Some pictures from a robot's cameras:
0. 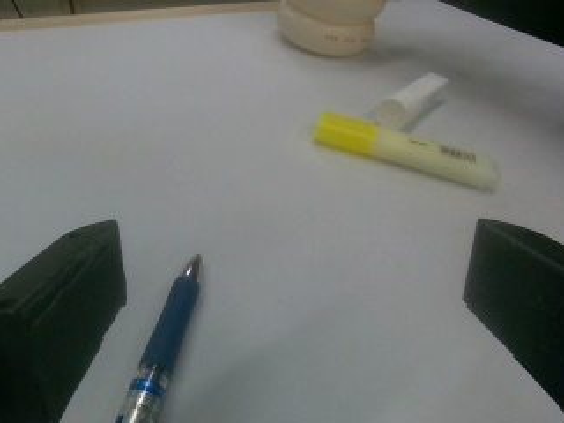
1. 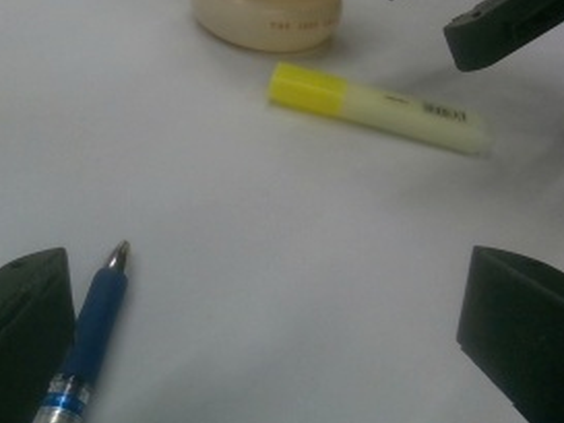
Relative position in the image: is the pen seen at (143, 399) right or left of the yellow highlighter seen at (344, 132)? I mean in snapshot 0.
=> Left
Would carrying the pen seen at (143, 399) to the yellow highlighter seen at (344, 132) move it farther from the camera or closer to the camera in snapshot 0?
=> Farther
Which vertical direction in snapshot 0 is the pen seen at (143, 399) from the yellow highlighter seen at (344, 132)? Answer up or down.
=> Down
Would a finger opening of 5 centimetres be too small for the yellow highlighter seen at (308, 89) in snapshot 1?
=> No
